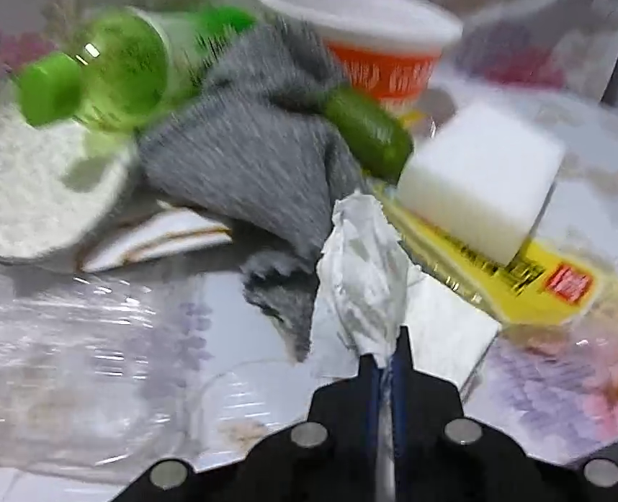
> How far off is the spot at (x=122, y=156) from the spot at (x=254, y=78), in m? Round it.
approx 0.08 m
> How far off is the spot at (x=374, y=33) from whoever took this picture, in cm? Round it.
Roughly 23 cm from the viewpoint.
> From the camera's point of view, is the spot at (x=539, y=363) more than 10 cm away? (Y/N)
Y
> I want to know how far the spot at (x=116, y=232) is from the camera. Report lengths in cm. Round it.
19 cm, roughly.
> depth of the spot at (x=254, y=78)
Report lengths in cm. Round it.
22 cm, roughly.
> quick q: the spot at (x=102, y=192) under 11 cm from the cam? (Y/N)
N
